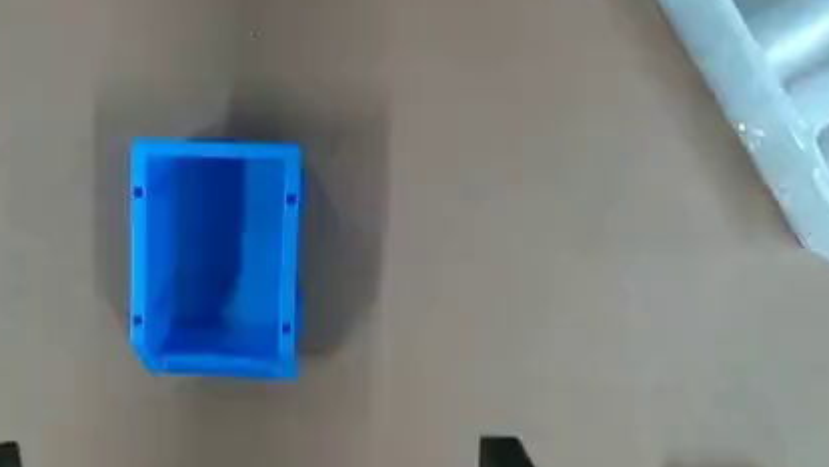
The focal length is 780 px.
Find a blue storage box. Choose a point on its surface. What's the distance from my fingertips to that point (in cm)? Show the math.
Where the fingertips would meet: at (258, 443), depth: about 15.6 cm
Blue storage box: at (215, 207), depth: about 59.1 cm
Forward = object depth - fingertip depth = 59.1 - 15.6 = 43.5 cm
Right of the fingertips: about -5.7 cm
Down from the fingertips: about -2.8 cm
Total distance = sqrt(forward^2 + right^2 + down^2) = sqrt(43.5^2 + (-5.7)^2 + (-2.8)^2) = 44.0 cm
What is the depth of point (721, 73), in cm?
51.7
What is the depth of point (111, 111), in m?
0.59
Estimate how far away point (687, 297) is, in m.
0.57
